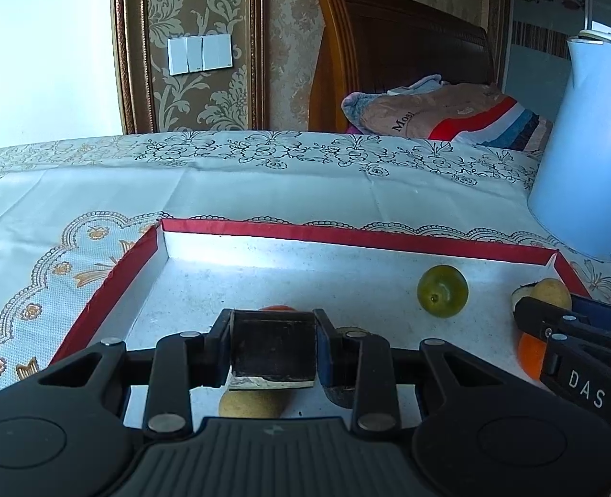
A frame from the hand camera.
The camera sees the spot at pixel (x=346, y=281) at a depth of 10 inches.
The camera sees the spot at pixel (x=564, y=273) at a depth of 9 inches.
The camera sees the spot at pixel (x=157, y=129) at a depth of 30 inches.
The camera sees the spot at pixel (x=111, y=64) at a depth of 24 inches.
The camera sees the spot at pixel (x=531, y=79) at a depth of 105 inches.
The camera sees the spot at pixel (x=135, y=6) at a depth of 22 inches.
